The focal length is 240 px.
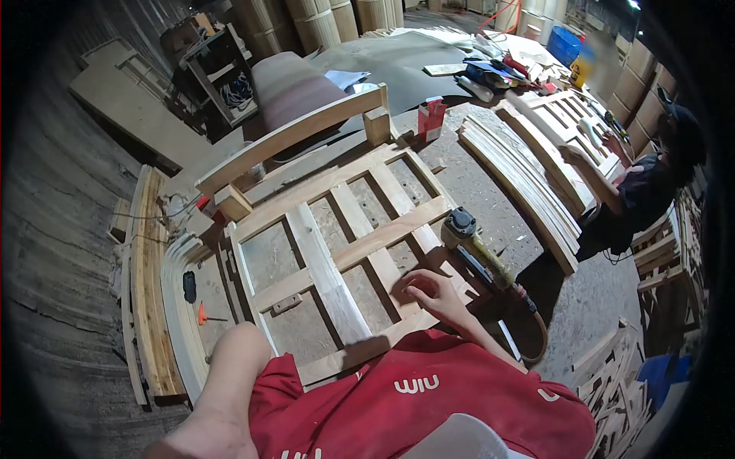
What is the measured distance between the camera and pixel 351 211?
2.077 ft

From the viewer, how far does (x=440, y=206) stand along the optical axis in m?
0.612

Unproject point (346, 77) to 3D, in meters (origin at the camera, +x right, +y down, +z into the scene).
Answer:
(-0.068, -0.725, 0.902)

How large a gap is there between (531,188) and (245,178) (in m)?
1.003

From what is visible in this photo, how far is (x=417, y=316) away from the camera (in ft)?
1.698

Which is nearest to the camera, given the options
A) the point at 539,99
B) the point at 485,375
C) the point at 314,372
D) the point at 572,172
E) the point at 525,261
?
the point at 485,375

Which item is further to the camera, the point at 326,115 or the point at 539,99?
the point at 539,99

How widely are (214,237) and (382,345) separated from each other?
0.704 metres

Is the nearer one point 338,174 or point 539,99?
point 338,174

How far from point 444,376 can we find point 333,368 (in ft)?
1.046

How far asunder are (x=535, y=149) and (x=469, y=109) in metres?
0.329

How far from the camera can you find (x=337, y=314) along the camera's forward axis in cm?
54.4

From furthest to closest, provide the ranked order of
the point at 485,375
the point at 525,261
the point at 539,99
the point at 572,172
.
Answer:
the point at 539,99 > the point at 572,172 > the point at 525,261 > the point at 485,375

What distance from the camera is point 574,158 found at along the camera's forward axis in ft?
1.806

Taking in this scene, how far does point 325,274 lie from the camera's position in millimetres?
580

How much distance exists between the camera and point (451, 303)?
1.119 ft

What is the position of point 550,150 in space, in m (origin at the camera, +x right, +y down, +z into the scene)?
(0.806, -0.365, 0.706)

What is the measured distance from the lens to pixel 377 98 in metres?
0.617

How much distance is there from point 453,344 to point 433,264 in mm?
244

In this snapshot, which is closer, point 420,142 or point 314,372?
point 314,372

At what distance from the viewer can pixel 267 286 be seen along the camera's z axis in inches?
23.98

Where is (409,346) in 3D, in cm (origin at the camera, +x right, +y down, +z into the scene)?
(9.1, 20.7, 40.0)

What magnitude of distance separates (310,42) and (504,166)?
1.840 m
